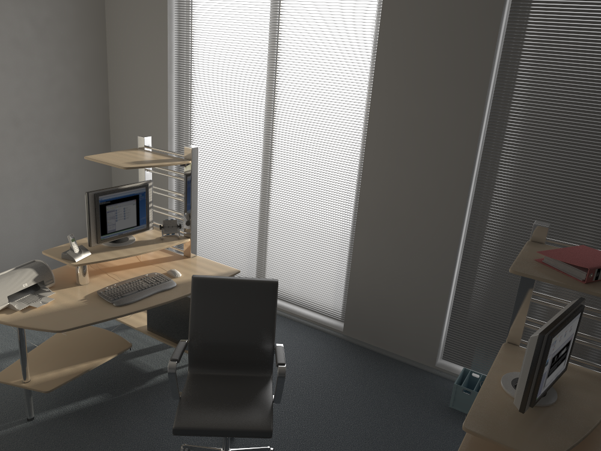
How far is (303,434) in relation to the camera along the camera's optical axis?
3351mm

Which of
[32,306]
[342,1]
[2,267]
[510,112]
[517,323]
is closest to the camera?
[517,323]

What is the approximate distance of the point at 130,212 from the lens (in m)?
3.70

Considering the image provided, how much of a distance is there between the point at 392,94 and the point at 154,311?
2362 millimetres

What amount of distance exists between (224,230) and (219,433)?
2.63 meters

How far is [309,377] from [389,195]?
57.8 inches

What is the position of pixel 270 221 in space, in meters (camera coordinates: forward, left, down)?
(4.69, 0.27, -0.03)

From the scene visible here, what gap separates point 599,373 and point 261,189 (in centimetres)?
292

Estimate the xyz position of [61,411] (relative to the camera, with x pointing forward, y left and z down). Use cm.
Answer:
(337, 152, 118)

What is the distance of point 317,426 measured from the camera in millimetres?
3428

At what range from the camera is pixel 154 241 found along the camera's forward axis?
151 inches

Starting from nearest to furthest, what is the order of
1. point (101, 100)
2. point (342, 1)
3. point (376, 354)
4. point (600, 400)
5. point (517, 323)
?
point (600, 400) < point (517, 323) < point (342, 1) < point (376, 354) < point (101, 100)

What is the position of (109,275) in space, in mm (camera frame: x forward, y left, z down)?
(3610, 1295, 336)

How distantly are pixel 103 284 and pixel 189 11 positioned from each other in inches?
103

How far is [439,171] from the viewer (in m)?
3.72

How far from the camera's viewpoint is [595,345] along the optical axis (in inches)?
105

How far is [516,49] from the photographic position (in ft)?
11.0

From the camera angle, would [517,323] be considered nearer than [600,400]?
No

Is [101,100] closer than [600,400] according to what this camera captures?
No

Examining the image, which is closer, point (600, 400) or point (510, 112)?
point (600, 400)

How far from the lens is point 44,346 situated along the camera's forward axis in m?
3.54

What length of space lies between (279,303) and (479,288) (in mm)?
1822

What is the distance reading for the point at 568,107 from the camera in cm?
327
